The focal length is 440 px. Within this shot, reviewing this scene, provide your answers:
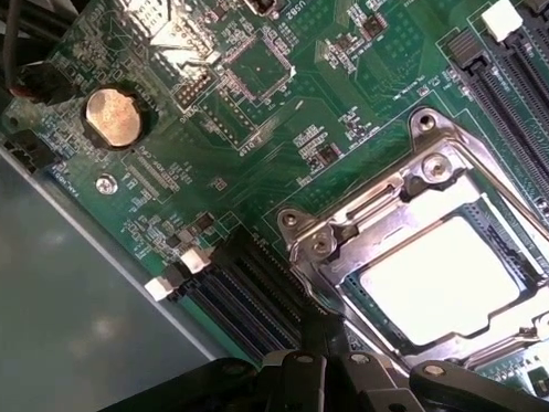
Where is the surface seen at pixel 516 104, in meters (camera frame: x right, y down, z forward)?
(0.071, -0.030, 0.125)

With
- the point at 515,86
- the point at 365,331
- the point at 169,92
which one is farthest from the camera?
the point at 365,331

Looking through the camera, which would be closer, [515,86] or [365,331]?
[515,86]

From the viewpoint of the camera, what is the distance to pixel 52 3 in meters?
0.157

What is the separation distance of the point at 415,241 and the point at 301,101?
0.059 metres

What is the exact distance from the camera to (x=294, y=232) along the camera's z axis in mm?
155

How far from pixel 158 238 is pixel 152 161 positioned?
0.031m

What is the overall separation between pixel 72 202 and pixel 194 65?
0.243 ft

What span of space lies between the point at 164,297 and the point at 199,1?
100 mm

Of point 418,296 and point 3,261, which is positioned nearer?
point 418,296

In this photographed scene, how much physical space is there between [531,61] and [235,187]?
0.099m

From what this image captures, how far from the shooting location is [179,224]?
0.541ft

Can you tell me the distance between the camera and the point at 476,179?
0.133 m

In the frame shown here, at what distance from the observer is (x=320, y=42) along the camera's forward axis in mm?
129

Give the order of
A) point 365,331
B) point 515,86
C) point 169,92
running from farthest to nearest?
1. point 365,331
2. point 169,92
3. point 515,86

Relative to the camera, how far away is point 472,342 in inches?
6.04

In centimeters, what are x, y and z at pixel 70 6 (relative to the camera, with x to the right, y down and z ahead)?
(-7.3, -7.1, 15.5)

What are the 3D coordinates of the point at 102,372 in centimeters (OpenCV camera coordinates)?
(-7.6, 7.4, 19.4)

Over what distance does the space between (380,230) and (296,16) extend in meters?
0.071

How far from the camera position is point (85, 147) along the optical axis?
159mm

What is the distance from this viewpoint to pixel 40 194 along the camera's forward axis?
162 mm

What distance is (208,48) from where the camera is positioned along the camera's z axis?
0.136m

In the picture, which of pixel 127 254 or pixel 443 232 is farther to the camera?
pixel 127 254
